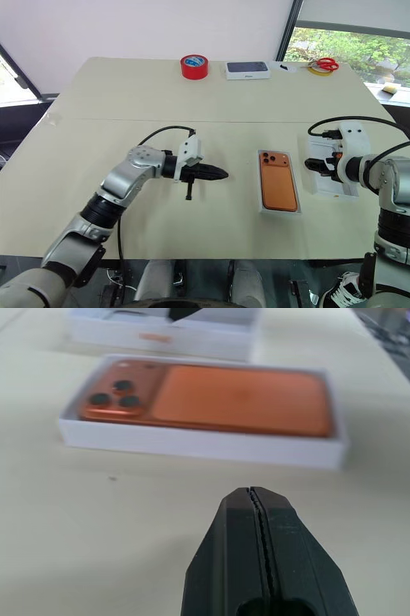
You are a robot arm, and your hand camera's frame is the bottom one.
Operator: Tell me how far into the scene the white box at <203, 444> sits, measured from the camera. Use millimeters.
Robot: Roughly 189 mm
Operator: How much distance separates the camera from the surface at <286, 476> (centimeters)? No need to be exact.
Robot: Roughly 18 cm
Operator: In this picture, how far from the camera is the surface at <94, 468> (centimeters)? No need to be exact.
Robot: Roughly 18 cm
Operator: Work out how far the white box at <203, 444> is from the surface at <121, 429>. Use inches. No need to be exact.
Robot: Roughly 2 in
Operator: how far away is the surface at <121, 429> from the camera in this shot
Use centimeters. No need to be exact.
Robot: Roughly 19 cm
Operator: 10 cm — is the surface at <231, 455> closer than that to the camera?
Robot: No
